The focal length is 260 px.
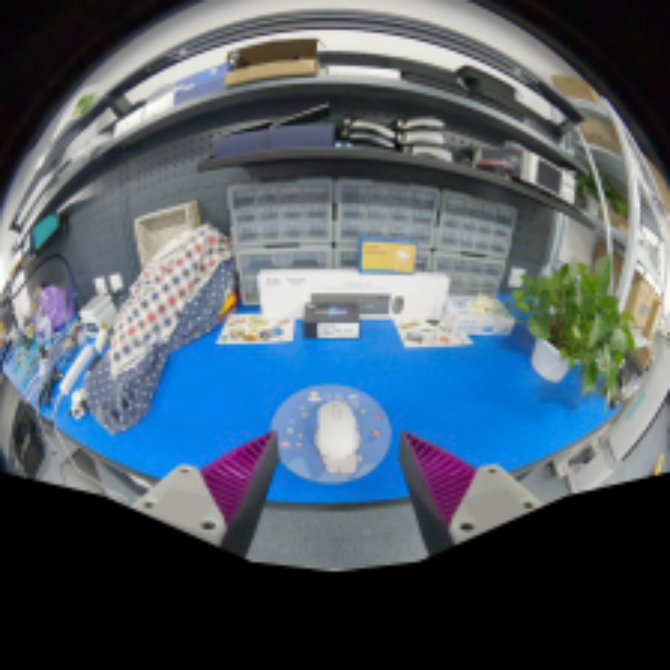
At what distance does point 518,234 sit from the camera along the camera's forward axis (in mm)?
767

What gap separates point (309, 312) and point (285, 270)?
134mm

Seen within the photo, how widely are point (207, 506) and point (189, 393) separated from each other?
500 mm

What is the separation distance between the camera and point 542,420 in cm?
40.7

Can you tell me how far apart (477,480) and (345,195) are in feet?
2.127

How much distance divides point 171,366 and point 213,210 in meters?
0.522

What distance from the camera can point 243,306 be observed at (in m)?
0.781

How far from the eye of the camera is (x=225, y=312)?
72.0cm

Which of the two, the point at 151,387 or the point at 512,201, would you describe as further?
the point at 512,201

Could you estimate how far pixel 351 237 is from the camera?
0.656 meters

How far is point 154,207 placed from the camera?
694 millimetres

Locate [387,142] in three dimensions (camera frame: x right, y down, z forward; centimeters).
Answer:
(11.9, -44.2, 47.3)

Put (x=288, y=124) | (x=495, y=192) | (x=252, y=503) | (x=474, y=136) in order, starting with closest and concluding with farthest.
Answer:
(x=252, y=503) < (x=288, y=124) < (x=474, y=136) < (x=495, y=192)

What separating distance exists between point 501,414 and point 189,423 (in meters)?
0.619

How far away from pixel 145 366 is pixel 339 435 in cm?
47.2

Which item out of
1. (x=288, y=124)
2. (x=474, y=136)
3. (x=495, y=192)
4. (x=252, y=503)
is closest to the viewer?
(x=252, y=503)

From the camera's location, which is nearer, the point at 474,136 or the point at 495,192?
the point at 474,136

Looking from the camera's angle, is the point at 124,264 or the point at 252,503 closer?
the point at 252,503

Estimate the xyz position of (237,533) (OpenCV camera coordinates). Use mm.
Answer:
(-34, 69, 65)

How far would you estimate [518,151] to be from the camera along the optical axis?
373 mm

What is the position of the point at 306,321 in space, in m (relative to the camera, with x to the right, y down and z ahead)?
(-0.070, -0.030, 0.628)

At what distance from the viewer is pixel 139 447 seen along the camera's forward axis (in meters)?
0.356

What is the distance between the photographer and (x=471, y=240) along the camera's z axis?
65.0 cm
